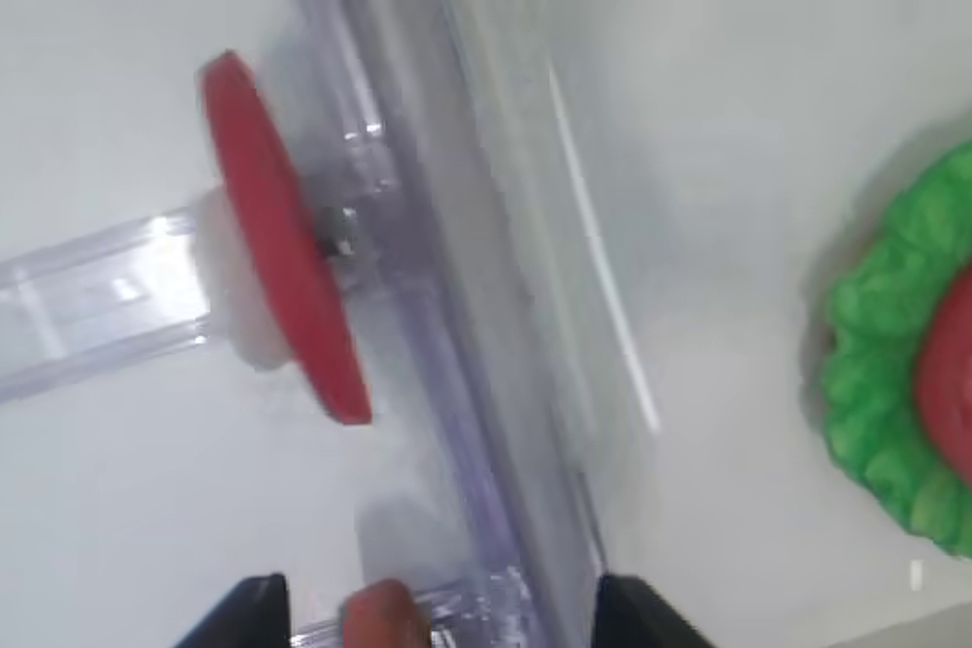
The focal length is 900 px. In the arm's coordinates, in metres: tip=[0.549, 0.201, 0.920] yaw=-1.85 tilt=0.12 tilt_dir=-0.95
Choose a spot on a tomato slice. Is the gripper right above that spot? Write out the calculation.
Tomato slice: pixel (971, 355)
Going straight down, the gripper lands at: (396, 366)
Gap right in the picture ≈ 0.146 m
Gap up in the picture ≈ 0.006 m
Picture right, in the arm's axes = (cos(yaw), sin(yaw)) = (cos(-1.85), sin(-1.85)) = (-0.276, -0.961)
Picture up, in the arm's axes = (-sin(yaw), cos(yaw)) = (0.961, -0.276)
Move = gap right * picture right + gap up * picture up = 0.146 * (-0.276, -0.961) + 0.006 * (0.961, -0.276) = (-0.035, -0.142) m
New position = tip + move = (0.549, 0.201) + (-0.035, -0.142) = (0.514, 0.059) m
Length of the move = sqrt((-0.035)^2 + (-0.142)^2) = 0.146 m
Lined up (within 0.02 m)? 0.146 >= 0.02, so no
